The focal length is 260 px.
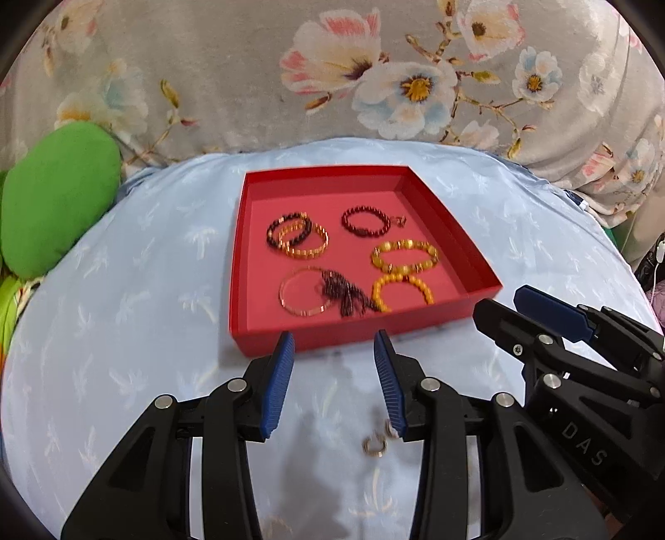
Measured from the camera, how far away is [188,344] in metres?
0.200

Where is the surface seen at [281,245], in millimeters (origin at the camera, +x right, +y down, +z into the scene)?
(-57, -27, 279)

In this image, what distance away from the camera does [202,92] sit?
1.107 ft

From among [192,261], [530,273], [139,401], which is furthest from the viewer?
[530,273]

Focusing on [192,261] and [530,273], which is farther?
[530,273]

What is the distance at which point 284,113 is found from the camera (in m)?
0.420

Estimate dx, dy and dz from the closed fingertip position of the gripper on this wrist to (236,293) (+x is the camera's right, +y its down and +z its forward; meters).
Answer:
(-0.079, -0.015, 0.069)

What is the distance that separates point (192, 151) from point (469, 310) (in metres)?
0.563

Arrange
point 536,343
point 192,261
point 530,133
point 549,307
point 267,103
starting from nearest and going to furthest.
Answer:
point 536,343 < point 549,307 < point 192,261 < point 267,103 < point 530,133

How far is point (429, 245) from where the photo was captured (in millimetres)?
296

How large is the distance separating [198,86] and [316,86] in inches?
8.67

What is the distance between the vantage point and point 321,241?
299mm

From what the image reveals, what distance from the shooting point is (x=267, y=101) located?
0.392 metres

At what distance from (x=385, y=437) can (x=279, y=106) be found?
1.704 feet

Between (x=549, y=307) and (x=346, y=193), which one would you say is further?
(x=346, y=193)

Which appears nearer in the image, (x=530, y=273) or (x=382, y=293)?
(x=382, y=293)

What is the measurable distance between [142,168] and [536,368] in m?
0.678

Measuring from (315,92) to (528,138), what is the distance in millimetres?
544

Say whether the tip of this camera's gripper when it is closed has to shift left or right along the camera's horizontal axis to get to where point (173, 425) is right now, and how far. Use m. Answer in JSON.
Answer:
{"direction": "left", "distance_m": 0.048}

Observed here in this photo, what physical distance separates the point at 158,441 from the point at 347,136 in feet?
1.832

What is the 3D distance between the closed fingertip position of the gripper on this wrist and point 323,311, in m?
0.106

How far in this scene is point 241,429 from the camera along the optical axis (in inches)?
2.48

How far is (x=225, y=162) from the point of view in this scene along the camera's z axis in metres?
0.404

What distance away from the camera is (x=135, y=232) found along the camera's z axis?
0.948ft

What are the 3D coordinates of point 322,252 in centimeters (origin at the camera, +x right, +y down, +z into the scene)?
(-1.2, -2.0, 28.6)

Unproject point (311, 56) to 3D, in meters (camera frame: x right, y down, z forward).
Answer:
(-0.037, -0.364, 0.323)

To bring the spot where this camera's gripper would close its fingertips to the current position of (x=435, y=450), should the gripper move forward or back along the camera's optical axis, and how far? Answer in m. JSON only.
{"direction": "back", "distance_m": 0.082}
